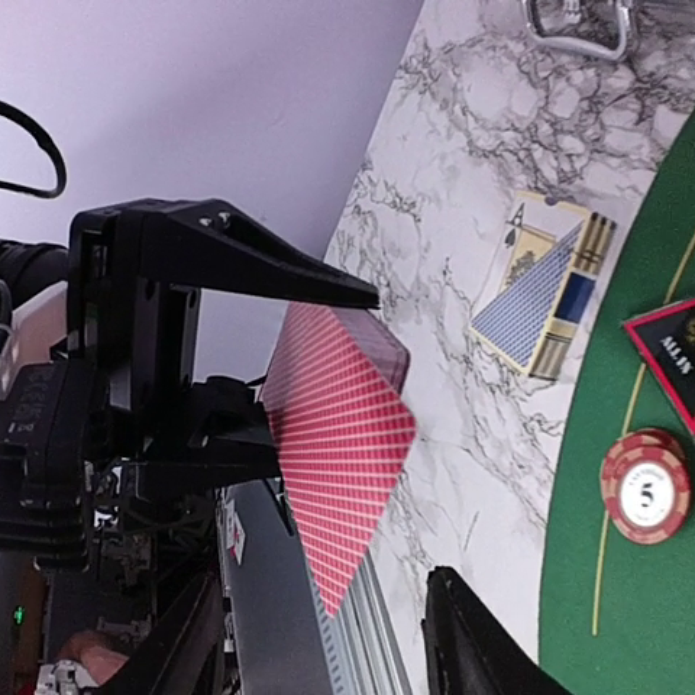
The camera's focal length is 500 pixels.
> If this photo is mirrored horizontally, which side of the triangular all-in marker at (687,340) will the pink-red-backed card at (342,426) be on, left or right?
right
> To group a napkin with the triangular all-in marker at (687,340), which side of the photo, right or left, should it be placed on?
right
